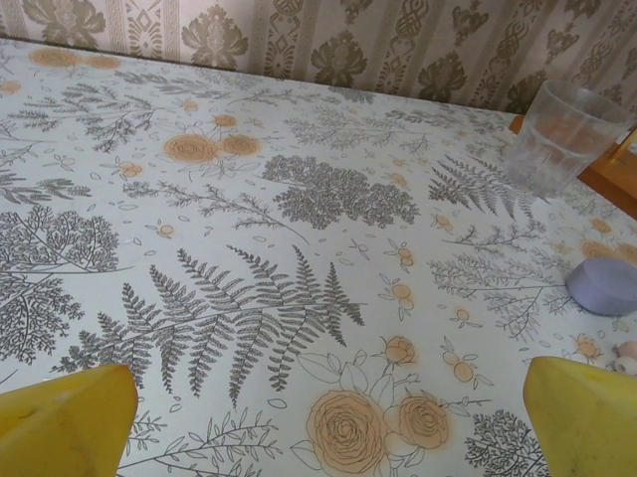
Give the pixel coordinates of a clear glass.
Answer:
(562,134)

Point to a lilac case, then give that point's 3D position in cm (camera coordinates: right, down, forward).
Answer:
[603,285], at (19.9, 3.3, 27.1)

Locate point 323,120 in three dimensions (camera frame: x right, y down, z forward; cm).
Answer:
(0.2, -12.1, 39.7)

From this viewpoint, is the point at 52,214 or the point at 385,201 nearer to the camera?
the point at 52,214

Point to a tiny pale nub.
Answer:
(627, 350)

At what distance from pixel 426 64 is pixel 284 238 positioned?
345 mm

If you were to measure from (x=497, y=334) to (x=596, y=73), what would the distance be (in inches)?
19.57

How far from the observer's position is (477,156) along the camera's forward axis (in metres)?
0.421

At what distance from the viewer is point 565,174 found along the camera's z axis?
372mm

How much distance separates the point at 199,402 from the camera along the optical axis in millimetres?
179

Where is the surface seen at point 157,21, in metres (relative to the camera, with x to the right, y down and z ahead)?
(-0.169, -0.224, 0.394)

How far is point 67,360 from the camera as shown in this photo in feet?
0.586

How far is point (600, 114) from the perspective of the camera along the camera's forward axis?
1.229ft

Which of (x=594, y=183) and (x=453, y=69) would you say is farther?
(x=453, y=69)

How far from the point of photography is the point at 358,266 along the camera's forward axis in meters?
0.264

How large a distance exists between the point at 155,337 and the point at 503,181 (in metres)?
0.354

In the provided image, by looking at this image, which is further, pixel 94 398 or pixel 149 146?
pixel 149 146

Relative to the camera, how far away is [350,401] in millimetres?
196

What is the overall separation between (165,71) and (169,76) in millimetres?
12

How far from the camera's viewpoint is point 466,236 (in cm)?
31.6
